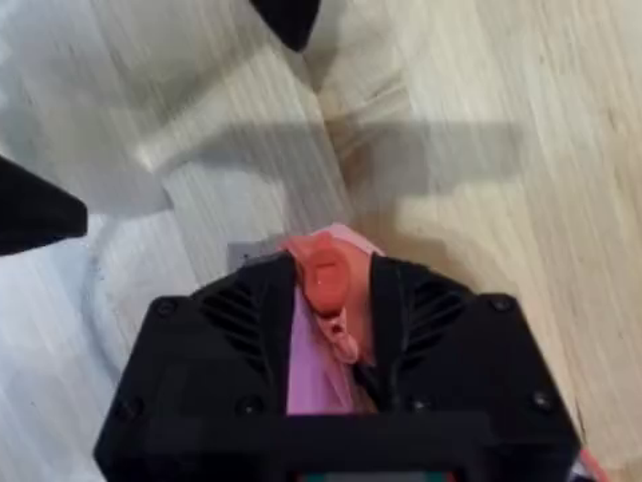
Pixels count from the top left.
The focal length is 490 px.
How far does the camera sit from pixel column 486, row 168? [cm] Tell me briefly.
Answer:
Estimated at 25.8 centimeters.
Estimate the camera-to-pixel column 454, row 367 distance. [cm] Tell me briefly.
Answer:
It's roughly 13.3 centimeters from the lens.
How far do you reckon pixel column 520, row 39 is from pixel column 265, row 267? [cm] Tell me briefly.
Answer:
That's roughly 17.8 centimeters.
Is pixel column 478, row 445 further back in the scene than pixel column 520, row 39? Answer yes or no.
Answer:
No.
